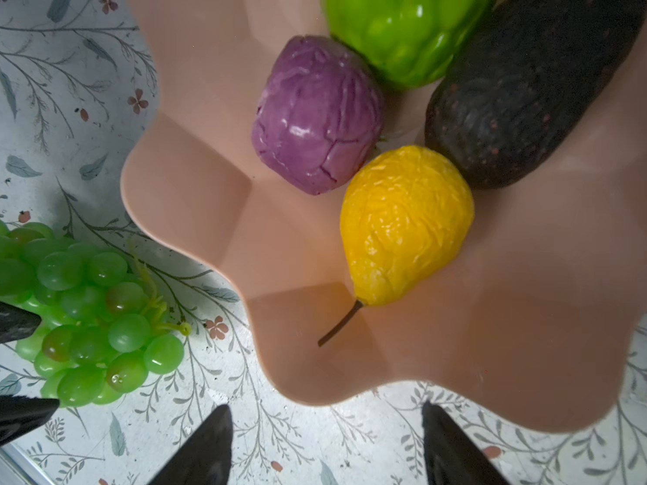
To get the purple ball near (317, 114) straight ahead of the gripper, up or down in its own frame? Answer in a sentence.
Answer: In the gripper's frame, pointing straight at the purple ball near (317, 114) requires the gripper to move up.
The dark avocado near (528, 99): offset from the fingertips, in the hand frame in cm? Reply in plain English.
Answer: 6.9 centimeters to the right, 8.7 centimeters up and 4.8 centimeters forward, gripper frame.
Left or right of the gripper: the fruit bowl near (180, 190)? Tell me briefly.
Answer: Confirmed: left.
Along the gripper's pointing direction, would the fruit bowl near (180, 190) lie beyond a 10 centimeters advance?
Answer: no
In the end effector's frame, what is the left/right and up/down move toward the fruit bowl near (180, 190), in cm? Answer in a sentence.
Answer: Aligning the claw with the fruit bowl near (180, 190) in gripper coordinates takes 6.5 centimeters to the left and 5.3 centimeters up.
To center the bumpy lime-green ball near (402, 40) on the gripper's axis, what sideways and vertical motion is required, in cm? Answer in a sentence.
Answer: The alignment correction needed for the bumpy lime-green ball near (402, 40) in the gripper frame is 2.8 centimeters to the right and 10.5 centimeters up.
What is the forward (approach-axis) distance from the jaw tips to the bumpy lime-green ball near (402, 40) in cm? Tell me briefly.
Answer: About 6.5 centimeters along the axis.
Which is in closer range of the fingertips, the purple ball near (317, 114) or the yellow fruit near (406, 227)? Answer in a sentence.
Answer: I'd say the yellow fruit.
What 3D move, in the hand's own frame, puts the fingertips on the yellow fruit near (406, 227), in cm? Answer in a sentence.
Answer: The TCP reaches the yellow fruit near (406, 227) after a tool-frame translation of 2.9 centimeters to the right, 4.9 centimeters up and 3.6 centimeters forward.
